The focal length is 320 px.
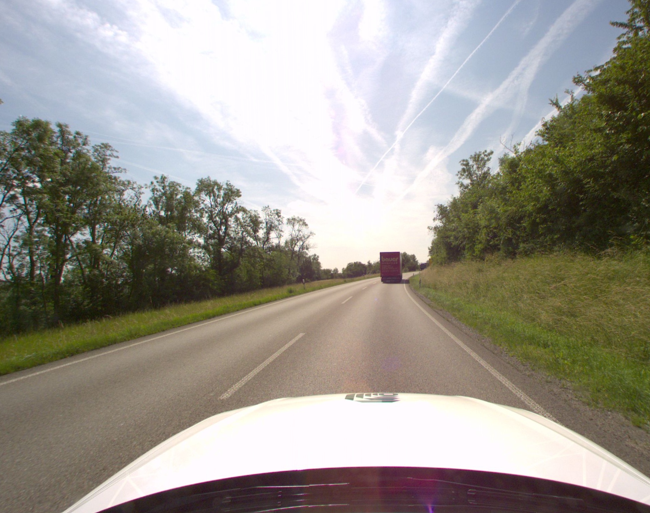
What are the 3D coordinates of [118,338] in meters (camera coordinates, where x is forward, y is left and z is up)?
(8.49, 4.90, -1.98)

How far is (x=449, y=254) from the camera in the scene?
125ft

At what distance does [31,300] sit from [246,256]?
35127 millimetres

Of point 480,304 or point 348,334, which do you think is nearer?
point 348,334

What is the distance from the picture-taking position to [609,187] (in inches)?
357

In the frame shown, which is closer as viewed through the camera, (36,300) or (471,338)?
(471,338)

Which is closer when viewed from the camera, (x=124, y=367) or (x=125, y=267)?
(x=124, y=367)

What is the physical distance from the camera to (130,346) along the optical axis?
7.86 m

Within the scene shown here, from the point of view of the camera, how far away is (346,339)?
722 centimetres

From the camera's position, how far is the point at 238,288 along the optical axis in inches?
2458

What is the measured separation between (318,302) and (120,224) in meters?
24.6

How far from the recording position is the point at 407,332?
775 centimetres

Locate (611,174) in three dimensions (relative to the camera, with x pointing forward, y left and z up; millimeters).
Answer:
(8684, -8484, 2419)

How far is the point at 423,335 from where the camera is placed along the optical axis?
735 cm

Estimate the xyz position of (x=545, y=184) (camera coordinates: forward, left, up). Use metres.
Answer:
(11.53, -8.47, 2.72)

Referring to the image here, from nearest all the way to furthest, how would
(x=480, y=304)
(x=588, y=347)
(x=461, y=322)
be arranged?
(x=588, y=347) → (x=461, y=322) → (x=480, y=304)

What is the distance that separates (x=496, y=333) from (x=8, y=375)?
362 inches

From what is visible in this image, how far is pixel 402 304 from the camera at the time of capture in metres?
14.2

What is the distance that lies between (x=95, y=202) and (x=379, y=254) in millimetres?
29301

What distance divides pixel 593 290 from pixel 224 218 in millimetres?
62390

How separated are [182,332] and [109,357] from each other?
2.61 meters

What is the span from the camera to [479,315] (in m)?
9.72

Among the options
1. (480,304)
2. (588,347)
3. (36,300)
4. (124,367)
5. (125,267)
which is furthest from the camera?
(125,267)
